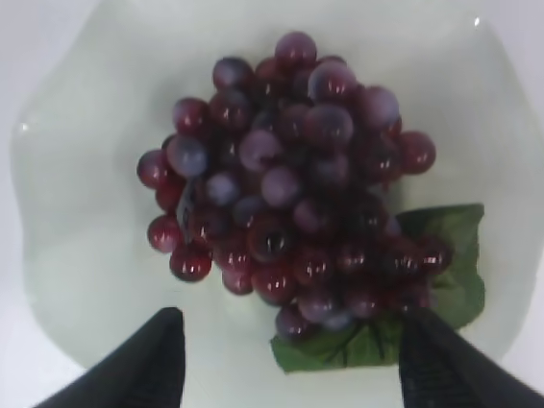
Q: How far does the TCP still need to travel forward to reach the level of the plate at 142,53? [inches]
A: 4 in.
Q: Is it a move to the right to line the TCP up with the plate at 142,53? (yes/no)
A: No.
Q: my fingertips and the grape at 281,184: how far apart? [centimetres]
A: 8 cm.
